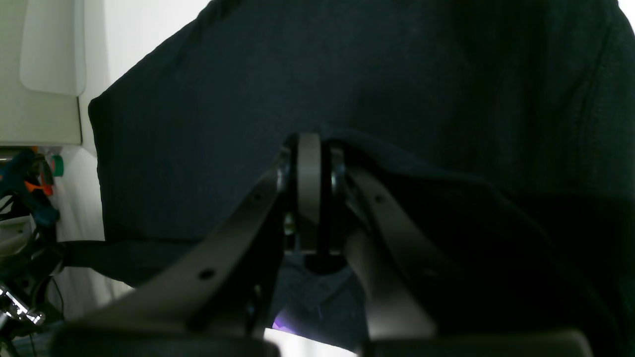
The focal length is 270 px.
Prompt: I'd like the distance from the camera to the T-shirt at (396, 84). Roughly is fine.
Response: roughly 0.17 meters

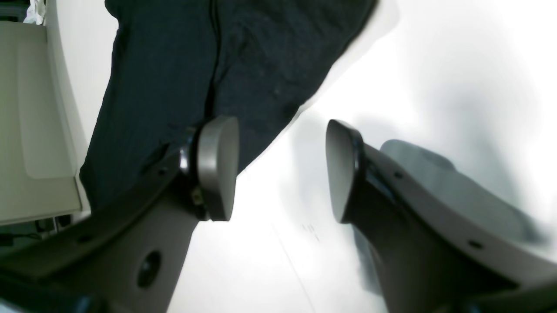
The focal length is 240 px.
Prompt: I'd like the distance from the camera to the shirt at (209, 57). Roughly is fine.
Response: roughly 0.25 meters

